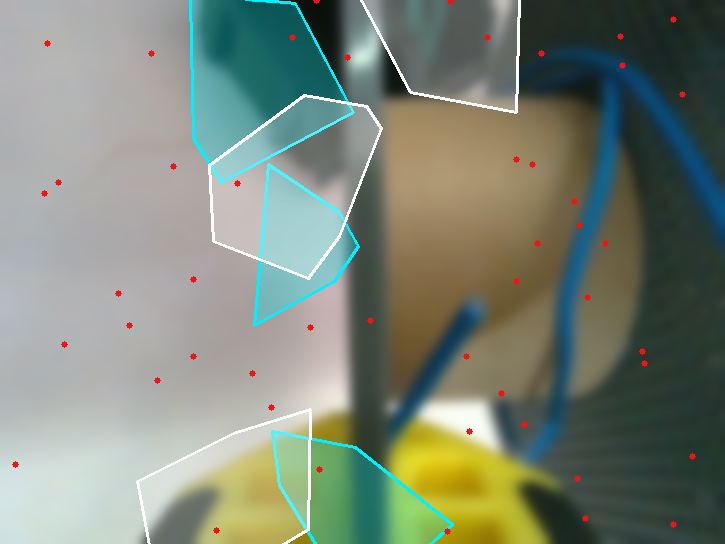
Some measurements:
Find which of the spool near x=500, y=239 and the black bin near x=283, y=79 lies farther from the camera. the black bin
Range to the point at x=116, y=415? 29.5 centimeters
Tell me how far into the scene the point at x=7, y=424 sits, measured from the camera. 27.1 centimeters
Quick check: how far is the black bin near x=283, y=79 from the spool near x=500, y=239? 26.4 centimeters
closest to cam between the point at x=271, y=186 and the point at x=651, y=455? the point at x=651, y=455
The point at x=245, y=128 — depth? 37.4 centimeters
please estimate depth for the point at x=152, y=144 34.0 centimeters
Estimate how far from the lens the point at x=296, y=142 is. 36.0 centimeters
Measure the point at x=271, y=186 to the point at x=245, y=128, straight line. 5.4 centimeters
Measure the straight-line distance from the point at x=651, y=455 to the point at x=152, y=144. 36.0 centimeters
